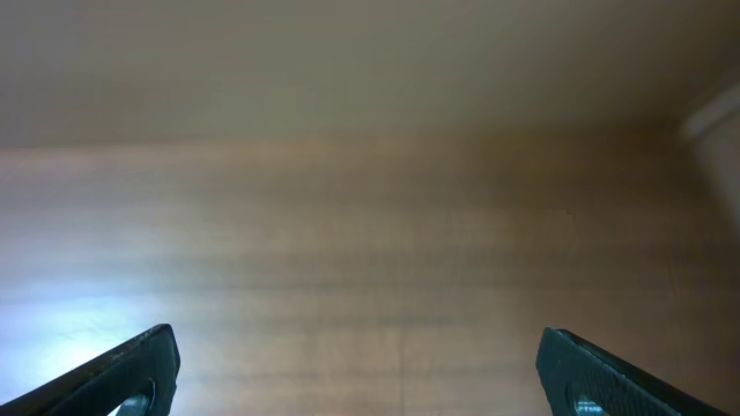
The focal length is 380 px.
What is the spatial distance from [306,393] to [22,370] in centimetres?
32.0

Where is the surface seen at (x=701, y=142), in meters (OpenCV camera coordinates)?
(0.494, -0.095, 0.547)

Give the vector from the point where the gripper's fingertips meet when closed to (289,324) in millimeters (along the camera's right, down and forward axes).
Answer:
(-90, 104, 347)

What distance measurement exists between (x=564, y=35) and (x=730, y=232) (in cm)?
36.0

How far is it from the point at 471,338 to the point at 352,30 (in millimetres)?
371

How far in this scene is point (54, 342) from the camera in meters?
0.43

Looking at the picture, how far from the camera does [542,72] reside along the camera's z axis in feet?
1.56

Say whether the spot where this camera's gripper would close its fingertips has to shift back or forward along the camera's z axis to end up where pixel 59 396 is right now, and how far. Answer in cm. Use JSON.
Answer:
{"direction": "back", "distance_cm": 3.5}

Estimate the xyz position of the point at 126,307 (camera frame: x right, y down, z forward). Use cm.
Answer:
(-28.8, 12.2, 44.7)

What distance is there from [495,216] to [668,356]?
0.25m

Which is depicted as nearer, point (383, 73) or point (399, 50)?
point (399, 50)

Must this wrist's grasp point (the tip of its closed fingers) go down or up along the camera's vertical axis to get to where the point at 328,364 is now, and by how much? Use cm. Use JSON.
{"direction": "down", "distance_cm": 14.4}

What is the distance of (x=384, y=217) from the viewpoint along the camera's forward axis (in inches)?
19.93

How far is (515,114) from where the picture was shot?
0.55 m

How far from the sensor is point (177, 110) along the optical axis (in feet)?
1.62

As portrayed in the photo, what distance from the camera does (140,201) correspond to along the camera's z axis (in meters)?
0.51

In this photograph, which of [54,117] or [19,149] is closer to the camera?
[54,117]

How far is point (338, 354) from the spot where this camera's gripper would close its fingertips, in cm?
36.0

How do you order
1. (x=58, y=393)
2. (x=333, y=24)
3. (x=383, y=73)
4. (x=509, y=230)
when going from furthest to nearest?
1. (x=509, y=230)
2. (x=383, y=73)
3. (x=333, y=24)
4. (x=58, y=393)

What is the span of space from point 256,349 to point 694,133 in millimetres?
688

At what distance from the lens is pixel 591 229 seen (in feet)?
1.65

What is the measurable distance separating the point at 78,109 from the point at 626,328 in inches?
28.96

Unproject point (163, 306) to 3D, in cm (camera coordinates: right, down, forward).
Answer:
(-24.4, 12.1, 44.9)

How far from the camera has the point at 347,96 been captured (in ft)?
1.62

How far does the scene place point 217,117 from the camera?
0.51 meters

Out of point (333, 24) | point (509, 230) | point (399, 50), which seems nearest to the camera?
point (333, 24)

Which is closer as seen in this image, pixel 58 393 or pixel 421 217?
pixel 58 393
